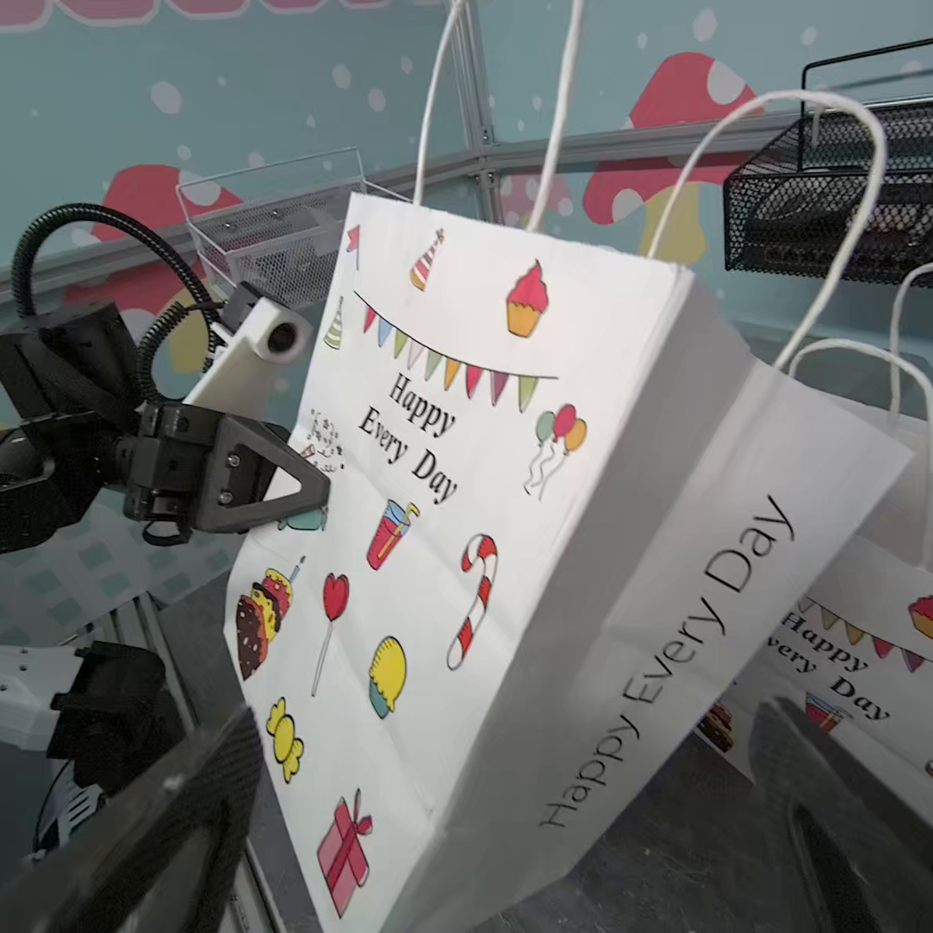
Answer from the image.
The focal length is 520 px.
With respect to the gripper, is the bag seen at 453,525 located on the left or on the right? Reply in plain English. Left!
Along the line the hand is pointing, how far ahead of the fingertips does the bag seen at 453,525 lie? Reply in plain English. The bag seen at 453,525 is 110 mm ahead.
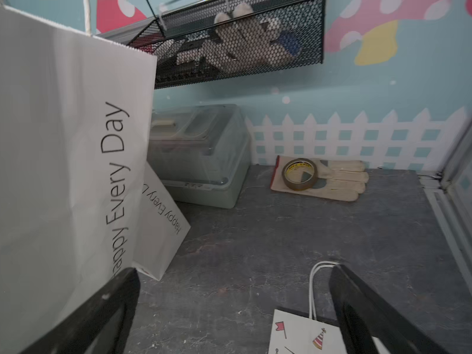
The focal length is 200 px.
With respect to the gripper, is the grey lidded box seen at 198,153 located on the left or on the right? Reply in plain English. Left!
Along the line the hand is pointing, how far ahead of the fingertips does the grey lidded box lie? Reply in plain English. The grey lidded box is 370 mm ahead.
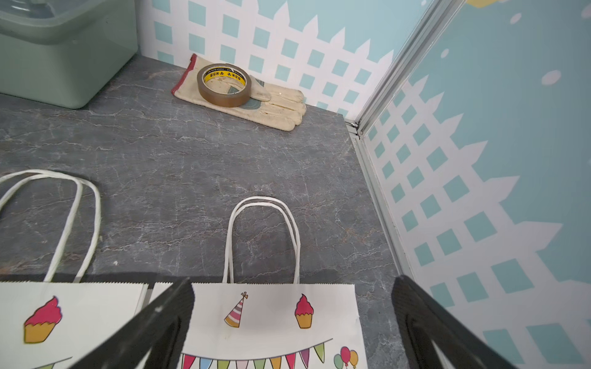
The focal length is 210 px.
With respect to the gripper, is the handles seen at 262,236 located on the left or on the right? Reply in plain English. Left!
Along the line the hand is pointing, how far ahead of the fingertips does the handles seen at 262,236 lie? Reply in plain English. The handles seen at 262,236 are 145 mm ahead.
